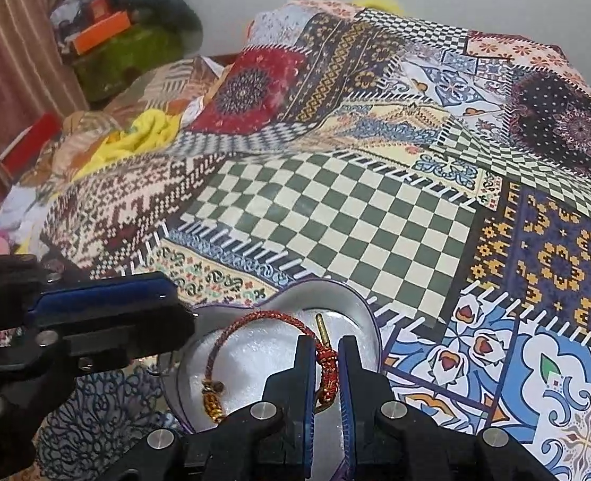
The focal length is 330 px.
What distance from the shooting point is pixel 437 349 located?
0.513ft

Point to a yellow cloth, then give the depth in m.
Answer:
[144, 133], 0.553 m

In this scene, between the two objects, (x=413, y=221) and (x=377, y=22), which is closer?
(x=413, y=221)

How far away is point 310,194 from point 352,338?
0.14m

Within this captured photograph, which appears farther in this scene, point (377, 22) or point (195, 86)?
point (195, 86)

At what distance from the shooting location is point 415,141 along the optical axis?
0.34 m

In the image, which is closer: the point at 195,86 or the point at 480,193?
the point at 480,193

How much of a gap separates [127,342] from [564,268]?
0.26 m

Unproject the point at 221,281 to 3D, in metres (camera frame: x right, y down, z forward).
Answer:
(-0.047, 0.025, 0.201)

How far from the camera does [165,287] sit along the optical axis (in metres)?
0.10

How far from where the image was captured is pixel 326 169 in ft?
0.80

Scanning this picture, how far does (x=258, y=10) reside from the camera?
1.26 metres

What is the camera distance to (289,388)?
8.7cm

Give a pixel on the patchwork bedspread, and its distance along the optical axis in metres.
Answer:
[358, 212], 0.220 metres

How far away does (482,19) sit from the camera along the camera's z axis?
90.9 centimetres

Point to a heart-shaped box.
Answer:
(358, 313)

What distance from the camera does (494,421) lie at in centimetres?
12.4

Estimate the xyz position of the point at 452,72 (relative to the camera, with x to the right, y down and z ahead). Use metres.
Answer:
(0.263, -0.299, 0.470)

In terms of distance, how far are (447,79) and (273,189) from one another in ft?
1.38

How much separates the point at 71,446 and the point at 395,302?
0.728ft

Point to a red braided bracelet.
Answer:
(245, 327)
